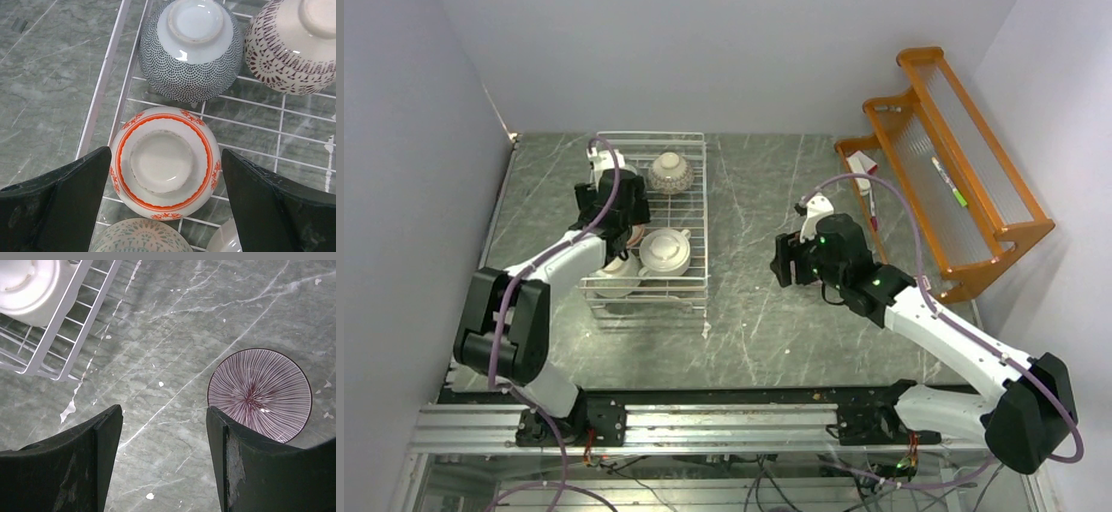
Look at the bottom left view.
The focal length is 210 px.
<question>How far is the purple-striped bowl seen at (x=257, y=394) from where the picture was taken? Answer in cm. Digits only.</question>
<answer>27.4</answer>
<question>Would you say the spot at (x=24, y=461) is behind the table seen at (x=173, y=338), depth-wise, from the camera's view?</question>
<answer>nope</answer>
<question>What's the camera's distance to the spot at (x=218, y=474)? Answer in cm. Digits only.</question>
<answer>11.3</answer>
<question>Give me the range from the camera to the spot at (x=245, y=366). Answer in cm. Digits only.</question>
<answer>26.4</answer>
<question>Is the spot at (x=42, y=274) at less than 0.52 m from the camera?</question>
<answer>yep</answer>
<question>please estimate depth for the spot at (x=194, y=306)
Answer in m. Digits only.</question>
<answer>0.309</answer>
